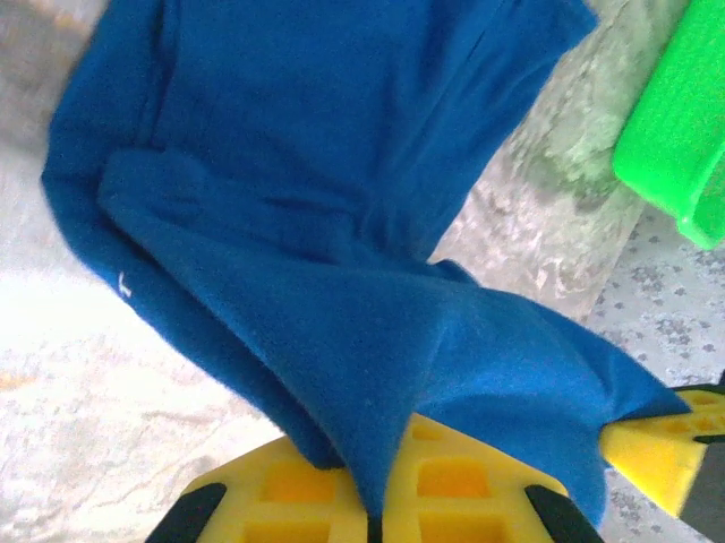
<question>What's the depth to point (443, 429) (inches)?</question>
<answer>3.2 in.</answer>
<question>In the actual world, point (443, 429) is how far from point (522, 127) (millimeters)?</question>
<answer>Somewhere around 317 mm.</answer>
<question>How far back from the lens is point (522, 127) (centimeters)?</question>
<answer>34.4 cm from the camera.</answer>
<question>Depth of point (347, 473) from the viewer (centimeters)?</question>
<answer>Its depth is about 6.8 cm.</answer>
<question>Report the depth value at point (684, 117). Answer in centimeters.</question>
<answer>Somewhere near 40.5 cm.</answer>
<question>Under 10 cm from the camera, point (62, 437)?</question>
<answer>no</answer>
